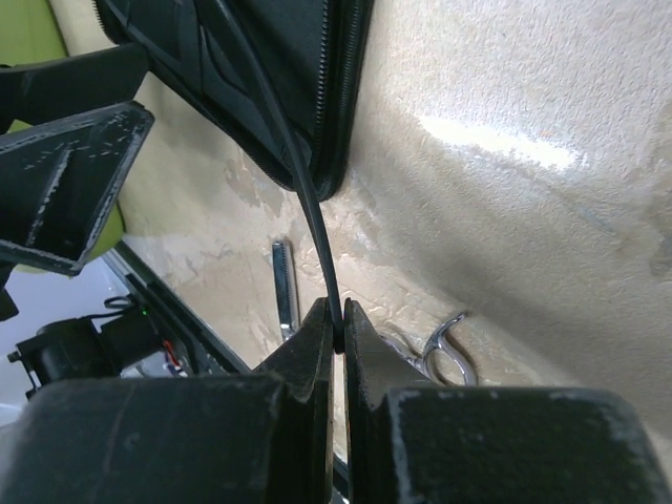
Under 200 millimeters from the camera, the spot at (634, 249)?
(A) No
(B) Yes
(B)

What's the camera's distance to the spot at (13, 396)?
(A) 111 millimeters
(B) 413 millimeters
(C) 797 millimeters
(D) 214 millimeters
(B)

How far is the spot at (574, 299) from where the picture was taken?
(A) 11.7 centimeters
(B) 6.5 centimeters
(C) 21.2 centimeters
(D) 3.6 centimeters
(A)

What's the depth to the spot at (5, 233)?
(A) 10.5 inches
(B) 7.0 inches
(B)

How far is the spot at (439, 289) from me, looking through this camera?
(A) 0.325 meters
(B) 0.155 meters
(B)

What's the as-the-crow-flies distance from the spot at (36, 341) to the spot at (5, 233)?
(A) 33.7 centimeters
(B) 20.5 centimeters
(A)

